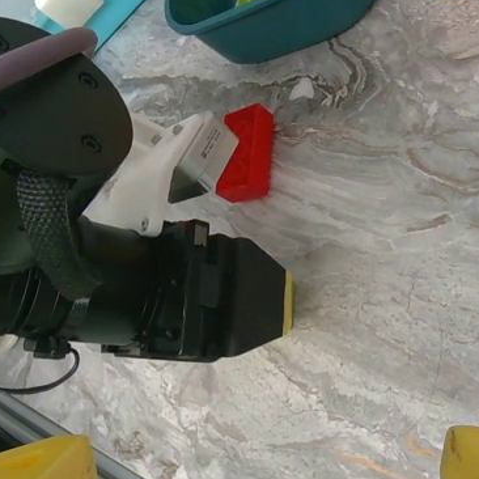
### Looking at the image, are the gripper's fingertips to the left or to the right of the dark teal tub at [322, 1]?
Left.

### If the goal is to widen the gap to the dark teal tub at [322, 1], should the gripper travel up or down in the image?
Down.

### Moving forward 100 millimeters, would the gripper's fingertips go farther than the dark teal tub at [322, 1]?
No.

